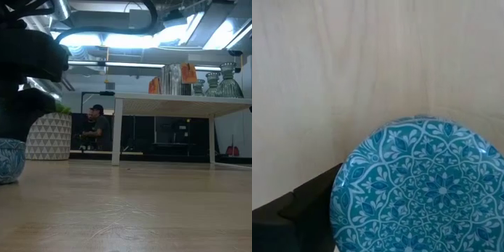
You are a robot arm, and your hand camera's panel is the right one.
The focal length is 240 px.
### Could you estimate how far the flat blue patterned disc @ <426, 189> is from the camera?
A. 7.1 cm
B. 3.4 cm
A

